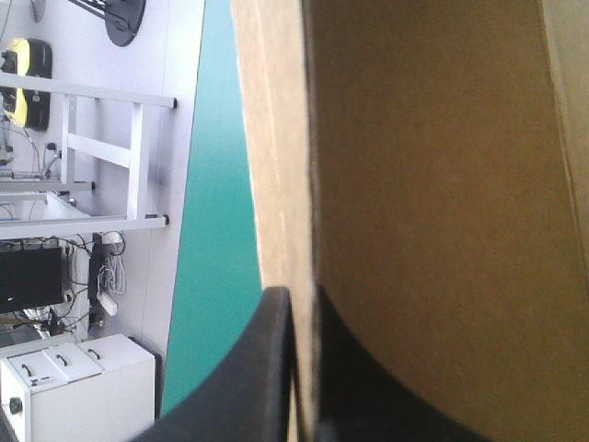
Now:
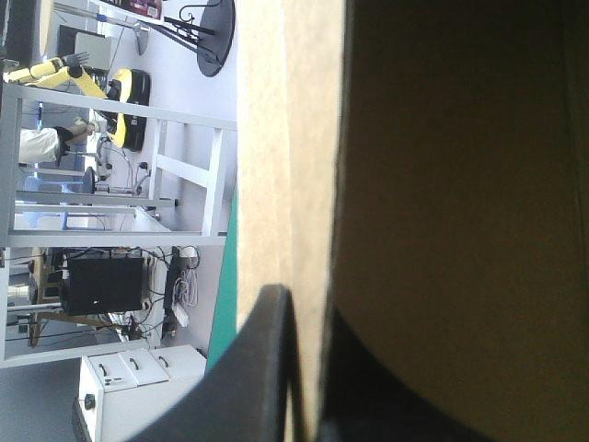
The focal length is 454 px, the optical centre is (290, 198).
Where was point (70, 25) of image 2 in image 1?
out of view
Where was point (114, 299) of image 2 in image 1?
[30, 294]
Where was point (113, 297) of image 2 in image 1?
[29, 292]
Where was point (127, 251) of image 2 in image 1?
[41, 242]
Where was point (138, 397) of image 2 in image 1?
[70, 394]
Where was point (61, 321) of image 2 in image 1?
out of view
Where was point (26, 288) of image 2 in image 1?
out of view
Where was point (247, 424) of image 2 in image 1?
on the gripper
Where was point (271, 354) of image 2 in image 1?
on the gripper
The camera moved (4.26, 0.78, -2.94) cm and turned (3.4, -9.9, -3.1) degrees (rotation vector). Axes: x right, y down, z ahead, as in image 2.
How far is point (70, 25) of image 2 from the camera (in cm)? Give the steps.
Match in image 1: out of view, so can't triangulate
Depth ≈ 376.2 cm
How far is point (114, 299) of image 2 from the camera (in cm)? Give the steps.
Match in image 1: (30, 294)
Lens distortion: small
Without the rotation = (30, 294) rotated by (-3.4, 9.9, 3.1) degrees = (118, 302)
Parallax in x = 118 − 114 = 4 px, too small to triangulate
Depth ≈ 245.6 cm
